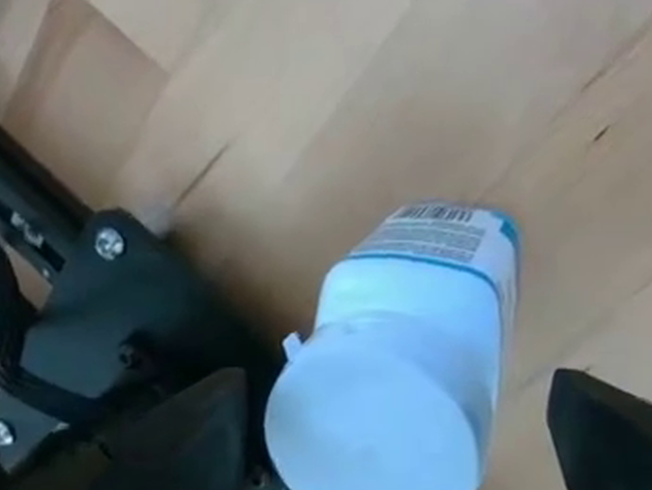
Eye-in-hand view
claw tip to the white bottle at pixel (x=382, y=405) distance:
0.8 cm
